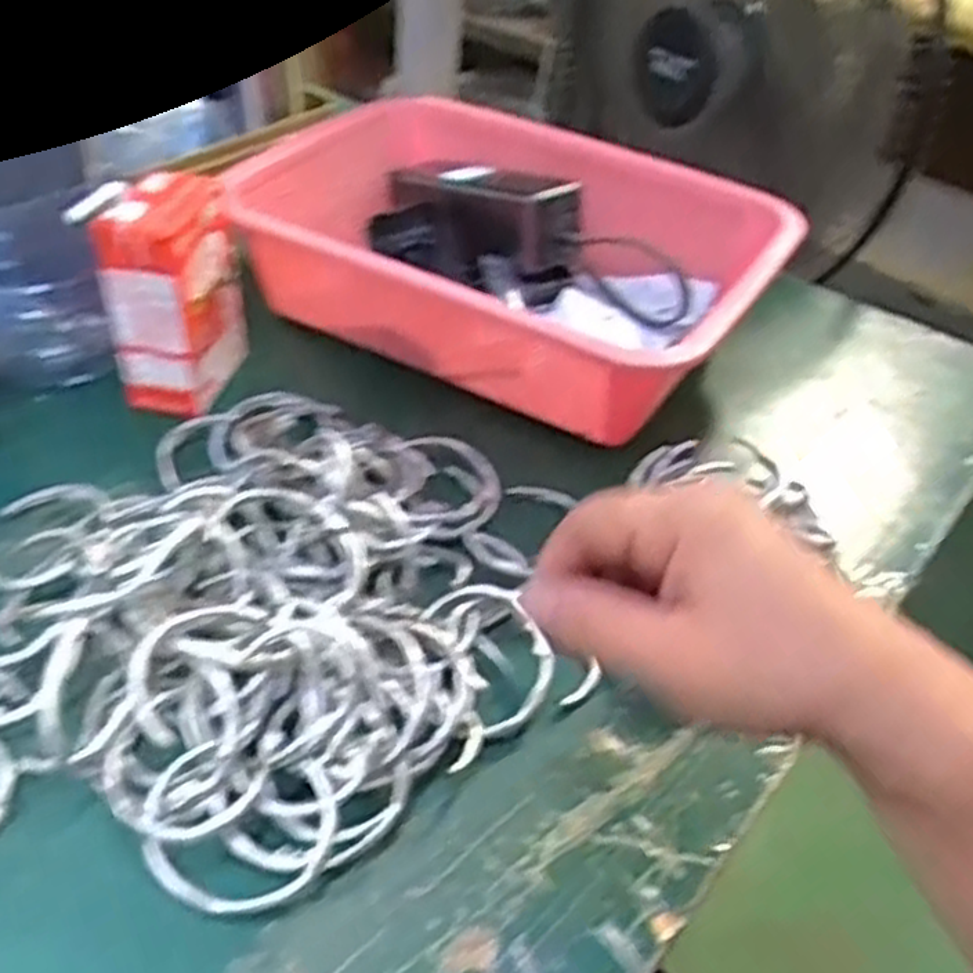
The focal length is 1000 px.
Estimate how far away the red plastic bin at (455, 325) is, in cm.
58.7
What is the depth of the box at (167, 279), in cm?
52.3
